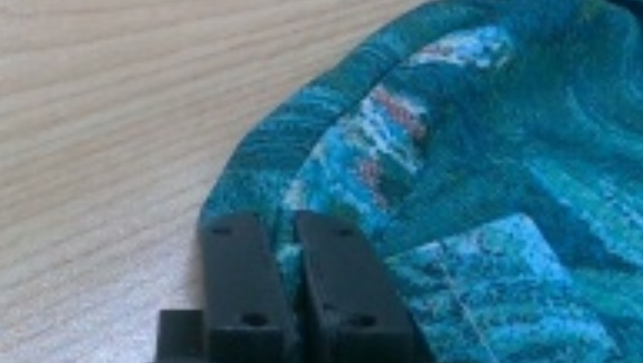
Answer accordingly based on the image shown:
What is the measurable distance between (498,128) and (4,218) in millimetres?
84

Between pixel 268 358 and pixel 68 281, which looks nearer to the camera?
pixel 268 358

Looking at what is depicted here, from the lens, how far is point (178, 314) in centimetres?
8.8

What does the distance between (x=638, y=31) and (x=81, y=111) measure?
11.1 cm

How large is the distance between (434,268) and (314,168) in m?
0.022

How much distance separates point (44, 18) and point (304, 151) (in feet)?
0.217

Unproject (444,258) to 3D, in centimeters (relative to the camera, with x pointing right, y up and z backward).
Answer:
(1.7, -1.1, -10.3)

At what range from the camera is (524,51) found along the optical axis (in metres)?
0.137

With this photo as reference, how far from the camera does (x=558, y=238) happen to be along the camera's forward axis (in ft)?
0.365

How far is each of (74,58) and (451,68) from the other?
6.9 centimetres

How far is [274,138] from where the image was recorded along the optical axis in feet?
0.370

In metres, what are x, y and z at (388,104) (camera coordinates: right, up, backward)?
(0.010, 0.012, -0.118)

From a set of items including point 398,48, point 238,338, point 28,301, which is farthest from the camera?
point 398,48

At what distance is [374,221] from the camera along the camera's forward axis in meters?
0.106

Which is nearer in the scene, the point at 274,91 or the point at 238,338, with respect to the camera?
the point at 238,338

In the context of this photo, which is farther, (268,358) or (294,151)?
(294,151)

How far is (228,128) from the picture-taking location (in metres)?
0.135

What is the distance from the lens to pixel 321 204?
0.104 meters

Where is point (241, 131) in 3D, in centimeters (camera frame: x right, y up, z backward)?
(-1.5, 0.9, -13.4)

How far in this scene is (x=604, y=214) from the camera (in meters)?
0.118

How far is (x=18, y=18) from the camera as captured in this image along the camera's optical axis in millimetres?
139

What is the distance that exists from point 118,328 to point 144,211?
0.022 meters

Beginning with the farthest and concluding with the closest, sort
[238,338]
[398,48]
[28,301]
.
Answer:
1. [398,48]
2. [28,301]
3. [238,338]
